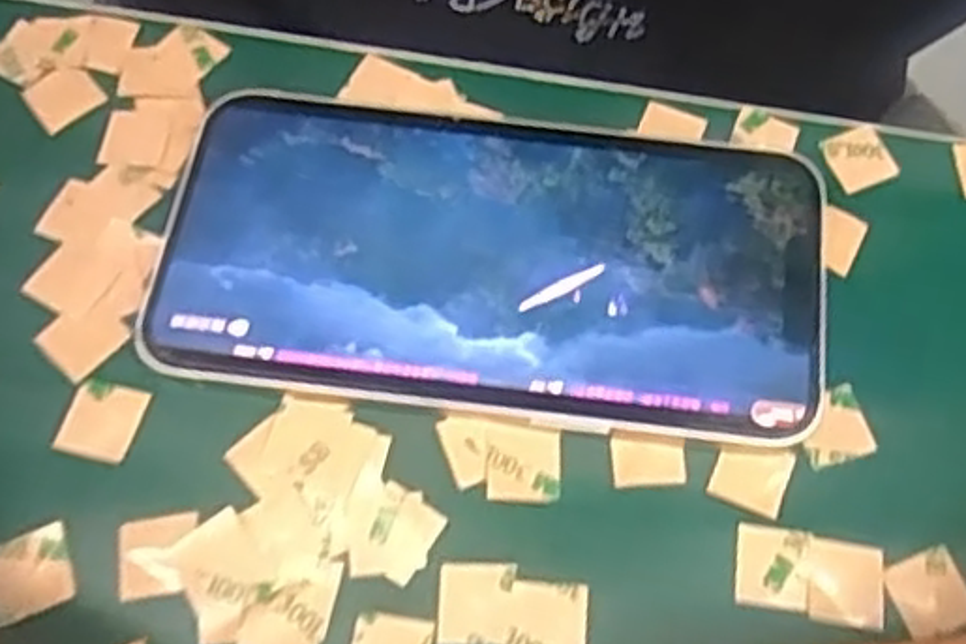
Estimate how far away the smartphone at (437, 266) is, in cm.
24.8
